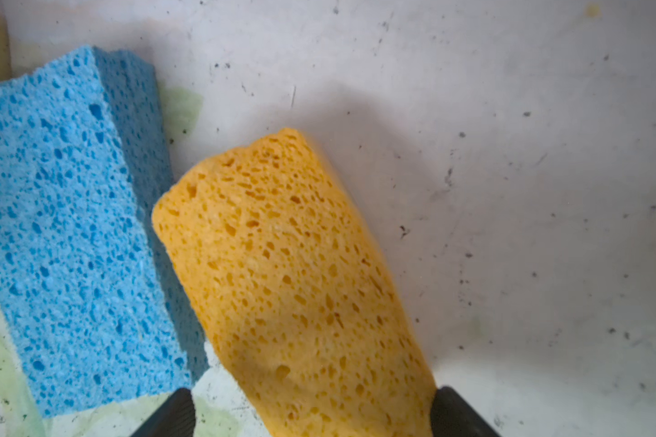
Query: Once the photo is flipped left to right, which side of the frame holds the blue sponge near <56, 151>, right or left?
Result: Right
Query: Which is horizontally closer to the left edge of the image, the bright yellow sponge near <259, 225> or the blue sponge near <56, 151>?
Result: The blue sponge
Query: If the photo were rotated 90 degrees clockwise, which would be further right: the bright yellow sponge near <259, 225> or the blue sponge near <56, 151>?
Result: The blue sponge
